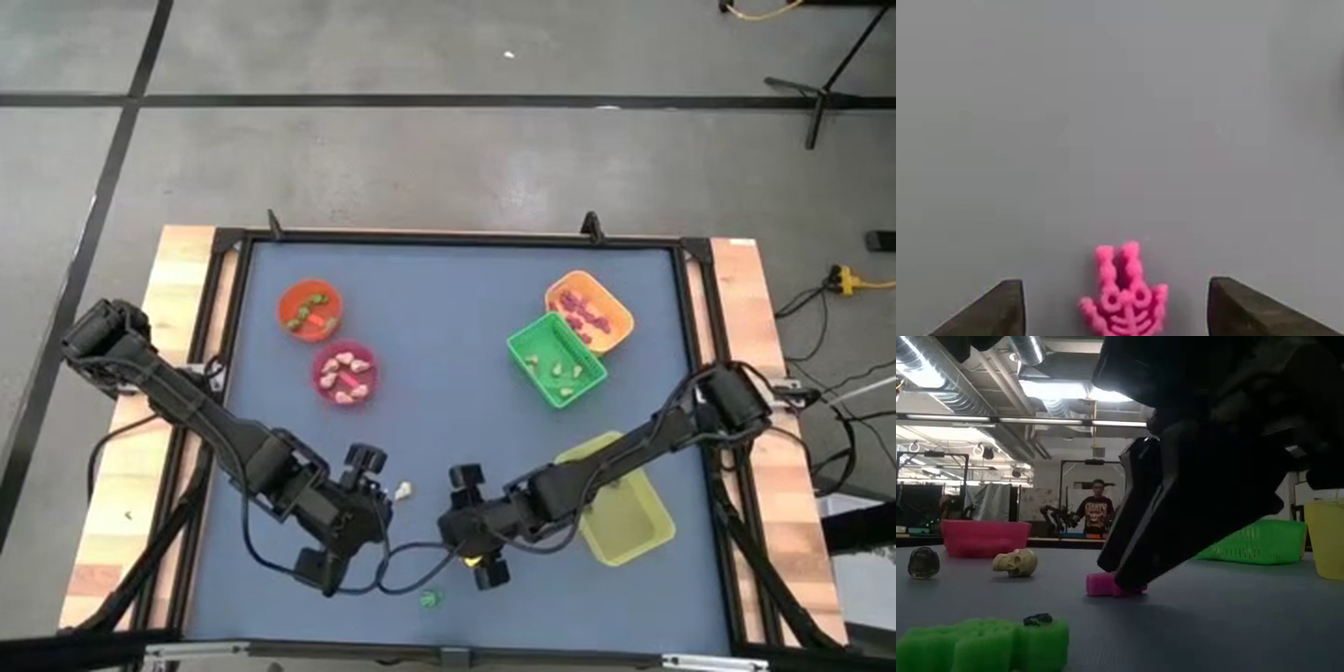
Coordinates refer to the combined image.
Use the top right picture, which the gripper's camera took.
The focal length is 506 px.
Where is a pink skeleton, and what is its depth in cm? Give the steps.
Position in the image: (1126, 327)
Edges: (1089, 323), (1164, 322)
Size in the image = √((1164 − 1089)² + (323 − 322)²) = 75 px
Physical size ≈ 1.6 cm
Depth = focal length × physical size ÷ size in the image = 506 × 1.6 ÷ 75 = 10.8 cm
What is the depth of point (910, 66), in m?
0.130
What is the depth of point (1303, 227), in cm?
12.7
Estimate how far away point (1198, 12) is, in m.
0.141
